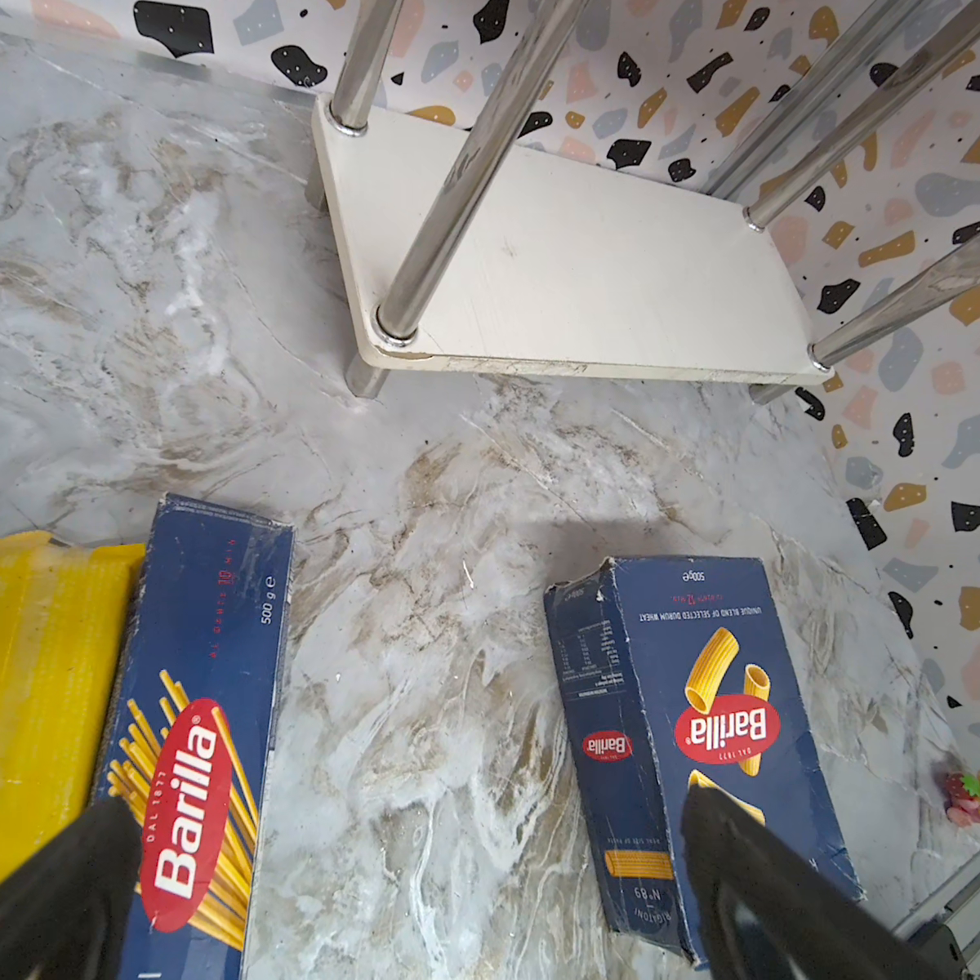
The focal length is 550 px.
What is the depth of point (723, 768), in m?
0.316
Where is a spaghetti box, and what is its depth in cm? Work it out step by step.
Pixel: (665, 630)
Endpoints: (579, 784), (805, 715)
Size in pixels = √((805 − 579)² + (784 − 715)²) = 236 px
Actual size ≈ 15.3 cm
Depth = focal length × actual size / size in pixels = 550 × 15.3 / 236 = 35.7 cm
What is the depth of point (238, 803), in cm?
24.2
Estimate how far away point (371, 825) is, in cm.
29.4
